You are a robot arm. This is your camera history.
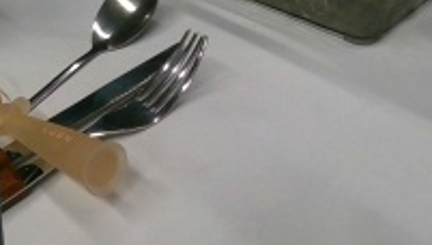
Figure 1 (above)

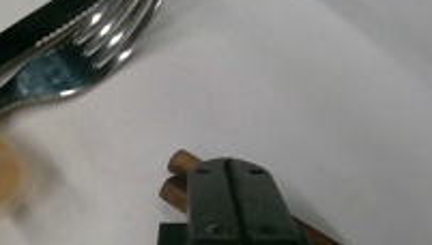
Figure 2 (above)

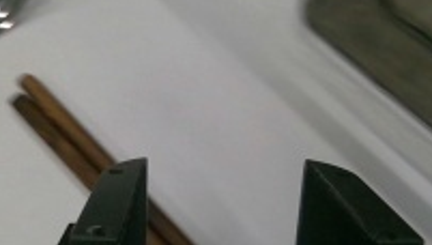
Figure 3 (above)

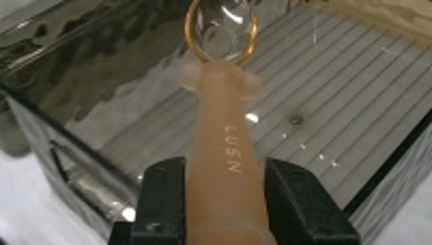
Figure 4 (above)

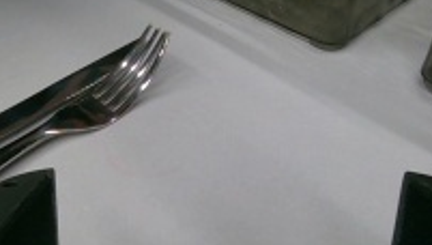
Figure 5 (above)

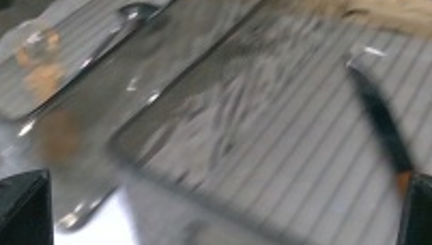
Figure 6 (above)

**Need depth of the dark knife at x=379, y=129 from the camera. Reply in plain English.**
The depth is 26.8 centimeters.

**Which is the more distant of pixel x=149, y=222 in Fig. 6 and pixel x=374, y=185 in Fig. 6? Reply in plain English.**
Pixel x=374, y=185 in Fig. 6 sits farther back.

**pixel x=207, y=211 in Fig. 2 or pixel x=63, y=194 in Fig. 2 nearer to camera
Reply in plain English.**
It looks like pixel x=207, y=211 in Fig. 2 is nearer.

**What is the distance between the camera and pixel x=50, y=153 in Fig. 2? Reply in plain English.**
It's roughly 13.1 centimeters from the lens.

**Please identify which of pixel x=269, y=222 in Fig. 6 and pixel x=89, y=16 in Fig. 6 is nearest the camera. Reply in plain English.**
Pixel x=269, y=222 in Fig. 6, I think.

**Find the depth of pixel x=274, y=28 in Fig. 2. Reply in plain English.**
That's 14.6 centimeters.

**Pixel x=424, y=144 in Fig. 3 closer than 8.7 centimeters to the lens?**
Nope

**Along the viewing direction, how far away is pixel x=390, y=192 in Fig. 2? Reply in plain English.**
11.6 centimeters.

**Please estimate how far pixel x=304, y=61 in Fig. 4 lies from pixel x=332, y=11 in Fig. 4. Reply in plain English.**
6.4 centimeters

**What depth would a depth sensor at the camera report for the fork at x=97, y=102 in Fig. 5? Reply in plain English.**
Approximately 20.3 centimeters.

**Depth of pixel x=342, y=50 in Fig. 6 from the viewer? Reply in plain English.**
Around 32.3 centimeters.

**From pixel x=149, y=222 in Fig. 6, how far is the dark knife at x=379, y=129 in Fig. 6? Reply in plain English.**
15.6 centimeters or so.

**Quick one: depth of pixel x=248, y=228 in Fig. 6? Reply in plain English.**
13.1 centimeters from the camera.

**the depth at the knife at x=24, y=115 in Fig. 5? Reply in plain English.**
Its depth is about 19.6 centimeters.

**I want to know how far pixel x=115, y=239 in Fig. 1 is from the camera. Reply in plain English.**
Roughly 16.5 centimeters.

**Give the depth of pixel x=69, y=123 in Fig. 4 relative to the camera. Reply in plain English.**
Around 24.5 centimeters.

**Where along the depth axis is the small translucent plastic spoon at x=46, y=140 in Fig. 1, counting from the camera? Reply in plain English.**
About 18.1 centimeters.

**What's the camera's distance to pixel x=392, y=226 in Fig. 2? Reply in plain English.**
It's 11.2 centimeters away.

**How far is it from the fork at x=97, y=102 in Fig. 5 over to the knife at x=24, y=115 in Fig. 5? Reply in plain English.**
Roughly 3.2 centimeters.

